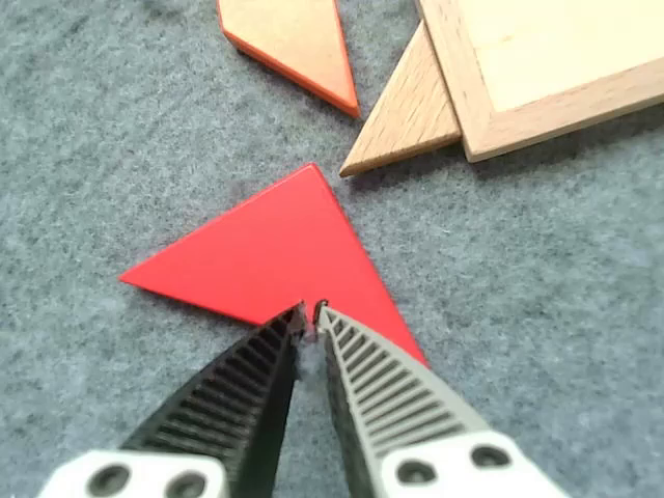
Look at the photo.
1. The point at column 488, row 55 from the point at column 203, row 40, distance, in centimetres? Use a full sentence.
The 3D distance between the point at column 488, row 55 and the point at column 203, row 40 comes to 8.7 centimeters.
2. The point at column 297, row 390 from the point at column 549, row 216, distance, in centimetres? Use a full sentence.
The 3D distance between the point at column 297, row 390 and the point at column 549, row 216 comes to 8.6 centimeters.
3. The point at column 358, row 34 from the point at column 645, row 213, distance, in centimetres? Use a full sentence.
The 3D distance between the point at column 358, row 34 and the point at column 645, row 213 comes to 9.4 centimeters.
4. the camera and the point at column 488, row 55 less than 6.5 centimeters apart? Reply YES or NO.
NO
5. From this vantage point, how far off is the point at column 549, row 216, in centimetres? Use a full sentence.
The point at column 549, row 216 is at a depth of 12.8 centimeters.
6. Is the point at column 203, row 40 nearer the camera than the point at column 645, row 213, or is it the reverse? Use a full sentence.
The nearer to the camera, of the point at column 203, row 40 and the point at column 645, row 213, is the point at column 645, row 213.
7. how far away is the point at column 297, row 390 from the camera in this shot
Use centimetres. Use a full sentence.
From the lens, the point at column 297, row 390 is about 13.6 centimeters away.
